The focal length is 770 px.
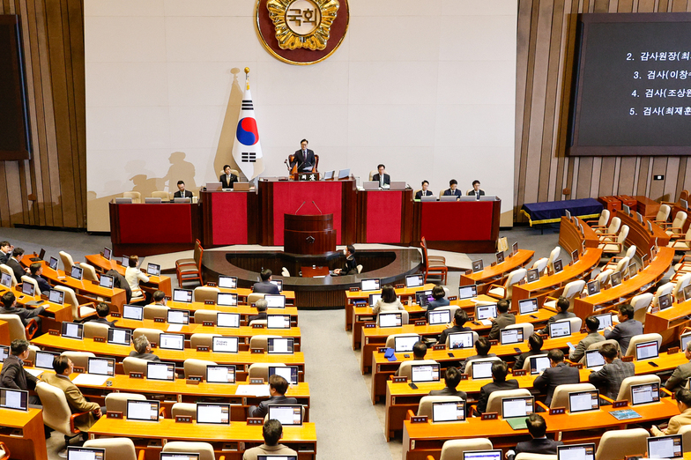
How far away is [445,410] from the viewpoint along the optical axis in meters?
6.74

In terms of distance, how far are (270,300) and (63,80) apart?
929cm

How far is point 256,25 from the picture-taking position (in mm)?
16980

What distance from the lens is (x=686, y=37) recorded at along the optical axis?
17.9 metres

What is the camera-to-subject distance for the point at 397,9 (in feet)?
56.3

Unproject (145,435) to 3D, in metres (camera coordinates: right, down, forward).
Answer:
(-1.70, 1.75, 6.32)

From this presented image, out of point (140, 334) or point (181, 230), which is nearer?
point (140, 334)

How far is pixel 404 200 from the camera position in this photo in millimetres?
15463

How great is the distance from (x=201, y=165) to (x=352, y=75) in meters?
3.95

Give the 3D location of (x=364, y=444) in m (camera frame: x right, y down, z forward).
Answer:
(0.19, 2.22, 7.80)

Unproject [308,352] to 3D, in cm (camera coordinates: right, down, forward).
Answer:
(-53, 170, 1052)

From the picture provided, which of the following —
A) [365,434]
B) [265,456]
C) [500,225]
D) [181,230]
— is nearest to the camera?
[265,456]

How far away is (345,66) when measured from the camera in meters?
17.3

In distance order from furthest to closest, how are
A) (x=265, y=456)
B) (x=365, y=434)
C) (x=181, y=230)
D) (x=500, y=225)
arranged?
(x=500, y=225) > (x=181, y=230) > (x=365, y=434) > (x=265, y=456)

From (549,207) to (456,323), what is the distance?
988 centimetres

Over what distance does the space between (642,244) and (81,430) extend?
11.4m

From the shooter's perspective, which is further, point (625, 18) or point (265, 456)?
point (625, 18)

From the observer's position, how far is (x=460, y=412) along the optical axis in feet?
22.2

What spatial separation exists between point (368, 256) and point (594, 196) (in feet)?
24.0

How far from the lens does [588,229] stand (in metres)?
15.8

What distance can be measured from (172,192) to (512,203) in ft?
26.1

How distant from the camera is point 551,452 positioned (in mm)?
5922

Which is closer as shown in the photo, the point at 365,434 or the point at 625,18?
the point at 365,434
